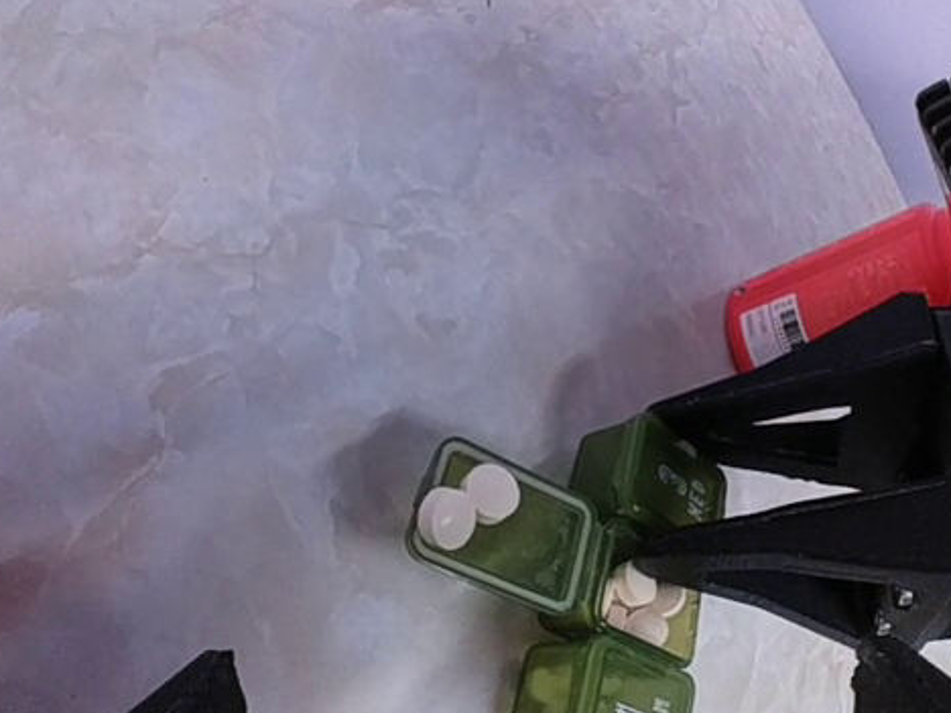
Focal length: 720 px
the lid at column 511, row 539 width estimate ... 27 mm
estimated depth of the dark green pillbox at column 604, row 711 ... 138 mm
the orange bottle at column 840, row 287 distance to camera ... 229 mm
